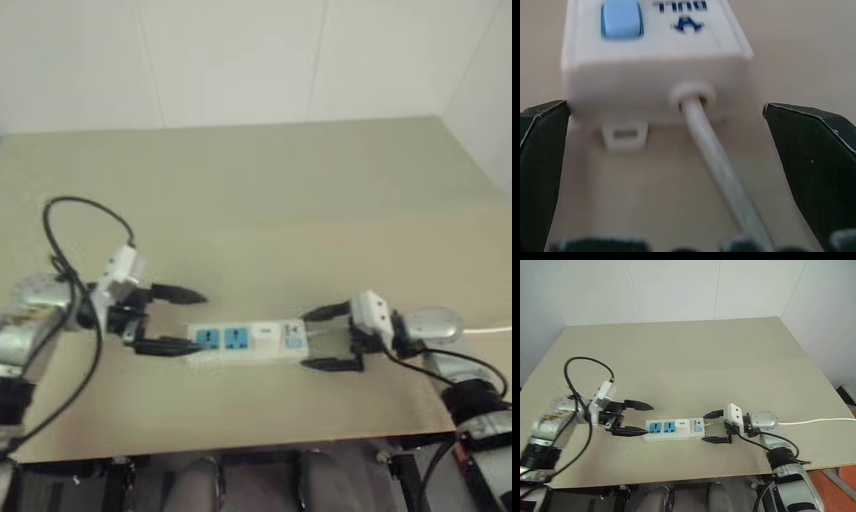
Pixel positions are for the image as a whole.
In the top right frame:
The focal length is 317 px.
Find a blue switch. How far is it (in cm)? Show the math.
Pixel: (621, 19)
Edge pixels: (601, 19), (641, 17)
Size in pixels = √((641 - 601)² + (19 - 17)²) = 40 px
True size ≈ 1.2 cm
Distance = focal length × true size / size in pixels = 317 × 1.2 / 40 = 9.5 cm
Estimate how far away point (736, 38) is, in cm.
9.8
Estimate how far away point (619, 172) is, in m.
0.11
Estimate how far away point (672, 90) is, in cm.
9.9
